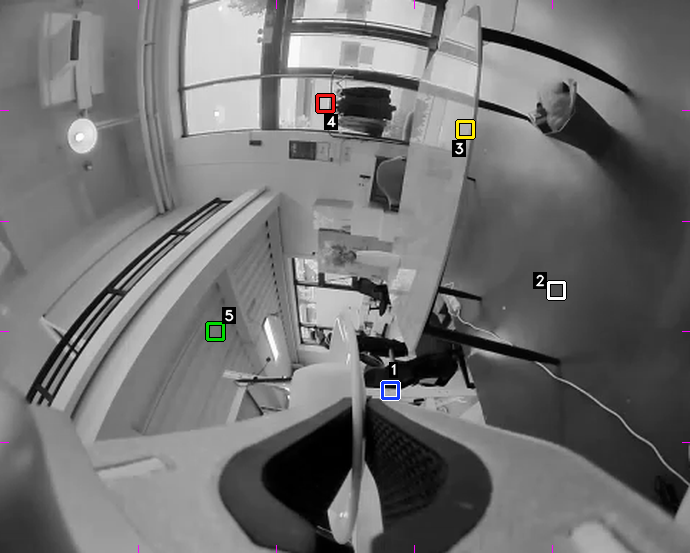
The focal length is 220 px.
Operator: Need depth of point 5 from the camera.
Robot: 8.9 feet
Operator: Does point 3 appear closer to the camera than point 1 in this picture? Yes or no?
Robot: yes
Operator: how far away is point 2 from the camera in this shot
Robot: 2.5 feet
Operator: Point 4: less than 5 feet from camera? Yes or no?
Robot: no
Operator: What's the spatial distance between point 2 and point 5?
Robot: 11.3 feet
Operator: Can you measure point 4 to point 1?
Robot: 13.4 feet
